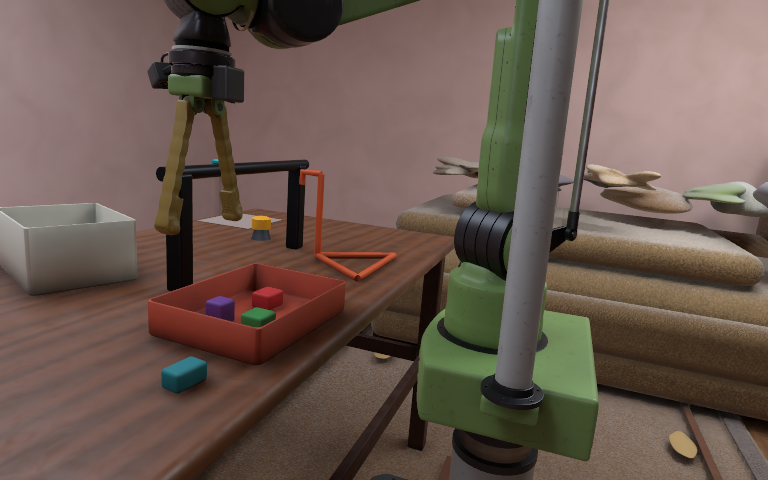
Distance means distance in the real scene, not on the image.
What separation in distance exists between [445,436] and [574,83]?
277.8cm

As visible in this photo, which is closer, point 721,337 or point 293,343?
point 293,343

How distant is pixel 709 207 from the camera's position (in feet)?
11.182

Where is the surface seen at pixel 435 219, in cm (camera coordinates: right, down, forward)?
(26.8, -10.7, 258.4)

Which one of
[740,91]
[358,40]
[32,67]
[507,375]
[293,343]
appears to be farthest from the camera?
[358,40]

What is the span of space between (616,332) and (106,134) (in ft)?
11.439

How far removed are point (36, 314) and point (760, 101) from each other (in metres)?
3.975

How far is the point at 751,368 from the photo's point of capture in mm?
2007

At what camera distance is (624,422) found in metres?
2.017

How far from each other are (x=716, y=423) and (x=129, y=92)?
4080mm

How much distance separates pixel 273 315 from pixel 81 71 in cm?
336.2

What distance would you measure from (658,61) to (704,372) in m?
2.242

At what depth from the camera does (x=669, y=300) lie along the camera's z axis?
2181mm

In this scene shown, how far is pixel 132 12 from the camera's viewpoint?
11.784 ft

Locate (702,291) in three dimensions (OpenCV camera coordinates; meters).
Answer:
(1.397, 0.226, 2.176)

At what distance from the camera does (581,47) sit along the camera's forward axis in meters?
3.507

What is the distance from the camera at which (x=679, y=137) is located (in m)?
3.397

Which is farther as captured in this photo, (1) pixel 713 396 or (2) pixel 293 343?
(1) pixel 713 396

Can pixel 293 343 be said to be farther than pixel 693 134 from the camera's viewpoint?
No

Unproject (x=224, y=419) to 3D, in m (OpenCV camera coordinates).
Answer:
(-0.175, 0.196, 0.543)

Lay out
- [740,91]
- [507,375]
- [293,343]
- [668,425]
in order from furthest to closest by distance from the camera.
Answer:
[740,91] → [668,425] → [293,343] → [507,375]

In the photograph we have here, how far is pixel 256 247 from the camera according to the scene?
51.05 inches

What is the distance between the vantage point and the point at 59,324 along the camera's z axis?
2.451 feet
